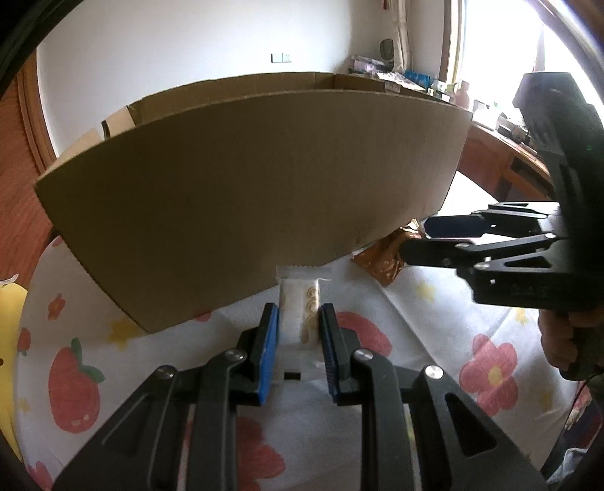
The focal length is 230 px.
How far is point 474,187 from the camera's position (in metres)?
0.293

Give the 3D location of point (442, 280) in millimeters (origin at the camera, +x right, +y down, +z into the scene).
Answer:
(117, 24, 166)

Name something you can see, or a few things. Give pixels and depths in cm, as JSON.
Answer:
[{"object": "cardboard box", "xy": [245, 196], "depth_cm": 9.9}, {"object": "white biscuit packet", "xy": [302, 302], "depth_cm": 12.2}, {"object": "strawberry-print sheet", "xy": [434, 340], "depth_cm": 13.1}]

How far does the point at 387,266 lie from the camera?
167mm

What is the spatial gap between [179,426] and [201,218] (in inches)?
3.29

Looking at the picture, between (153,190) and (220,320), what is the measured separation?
0.316 ft

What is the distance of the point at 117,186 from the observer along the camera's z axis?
64 millimetres

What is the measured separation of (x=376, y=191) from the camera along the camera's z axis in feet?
0.471

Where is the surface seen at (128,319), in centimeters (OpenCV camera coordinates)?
(-13.1, 5.2, 13.5)

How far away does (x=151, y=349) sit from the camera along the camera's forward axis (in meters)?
0.122

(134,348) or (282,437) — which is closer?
(282,437)

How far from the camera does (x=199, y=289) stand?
0.124m

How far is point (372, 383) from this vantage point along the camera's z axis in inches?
2.57

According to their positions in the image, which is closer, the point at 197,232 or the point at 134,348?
the point at 197,232

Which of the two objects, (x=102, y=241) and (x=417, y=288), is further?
(x=417, y=288)

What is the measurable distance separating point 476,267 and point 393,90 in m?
0.235

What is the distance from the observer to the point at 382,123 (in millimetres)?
105
